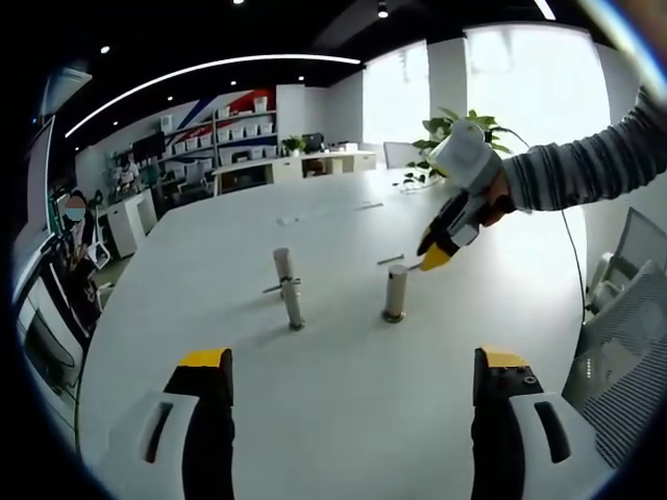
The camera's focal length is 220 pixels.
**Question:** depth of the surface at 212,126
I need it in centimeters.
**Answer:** 365.3 centimeters.

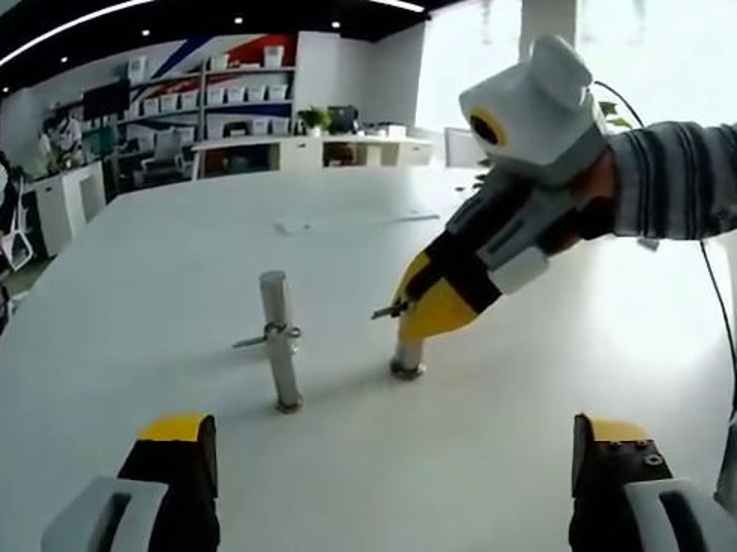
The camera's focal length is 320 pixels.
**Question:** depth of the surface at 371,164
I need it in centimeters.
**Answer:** 357.0 centimeters.

